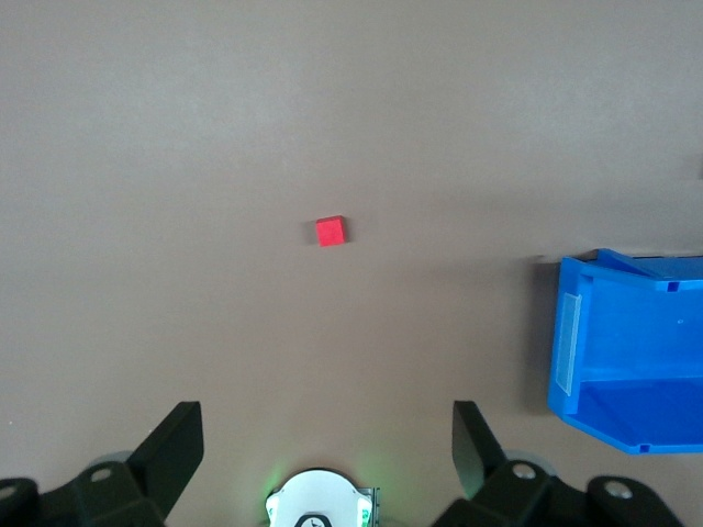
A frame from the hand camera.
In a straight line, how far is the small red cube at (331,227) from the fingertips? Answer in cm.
44.4 cm.
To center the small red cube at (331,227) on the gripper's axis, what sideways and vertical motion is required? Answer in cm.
Left: 2.3 cm and up: 8.0 cm.
